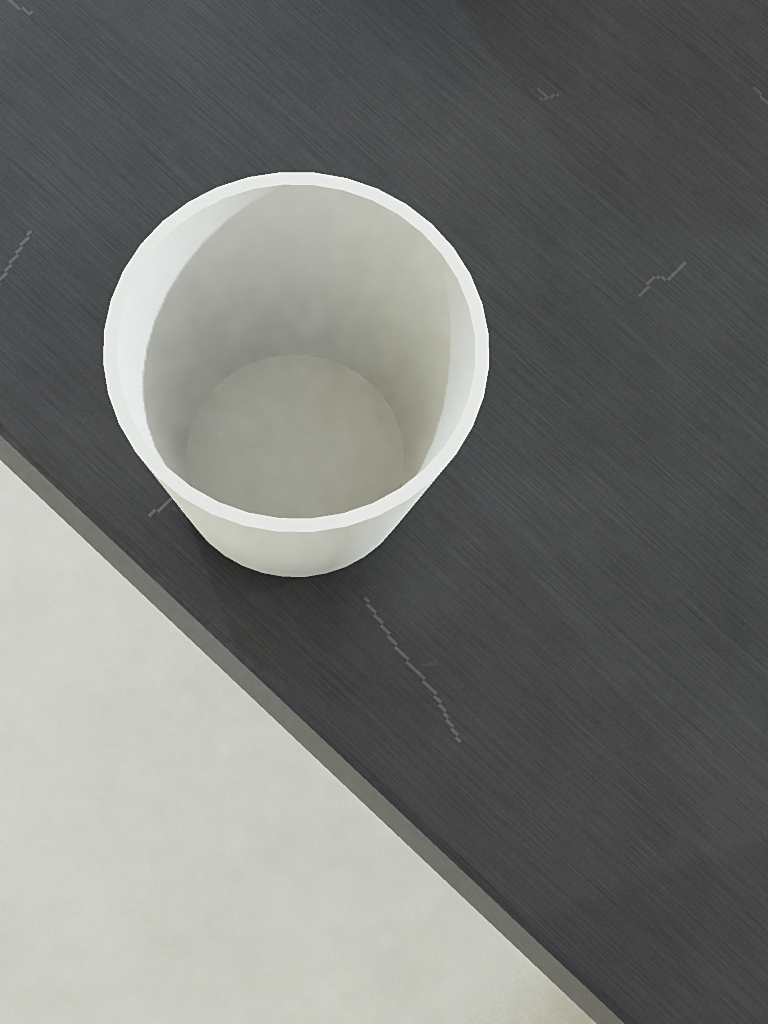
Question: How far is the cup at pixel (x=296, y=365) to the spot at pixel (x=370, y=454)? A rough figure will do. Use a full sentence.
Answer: The 3D distance between the cup at pixel (x=296, y=365) and the spot at pixel (x=370, y=454) comes to 29 millimetres.

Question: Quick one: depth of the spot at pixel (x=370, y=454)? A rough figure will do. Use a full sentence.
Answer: The z-distance from the camera to the spot at pixel (x=370, y=454) is 664 millimetres.

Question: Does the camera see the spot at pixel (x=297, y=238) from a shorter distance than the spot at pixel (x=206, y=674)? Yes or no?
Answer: Yes

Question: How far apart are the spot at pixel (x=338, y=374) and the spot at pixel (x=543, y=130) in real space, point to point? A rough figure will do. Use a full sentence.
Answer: As the crow flies, the spot at pixel (x=338, y=374) to the spot at pixel (x=543, y=130) is 86 millimetres.

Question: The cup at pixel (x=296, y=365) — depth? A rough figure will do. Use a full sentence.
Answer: Measured from the camera, the cup at pixel (x=296, y=365) is 671 millimetres away.

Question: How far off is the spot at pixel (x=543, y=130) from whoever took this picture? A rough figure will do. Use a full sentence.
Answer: The spot at pixel (x=543, y=130) lies at roughly 697 millimetres from the camera.

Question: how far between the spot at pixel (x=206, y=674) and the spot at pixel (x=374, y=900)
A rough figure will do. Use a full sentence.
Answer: The spot at pixel (x=374, y=900) lies at a distance from the spot at pixel (x=206, y=674) of about 156 millimetres.

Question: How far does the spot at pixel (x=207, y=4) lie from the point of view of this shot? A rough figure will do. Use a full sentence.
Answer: The spot at pixel (x=207, y=4) has a depth from the camera of 704 millimetres.

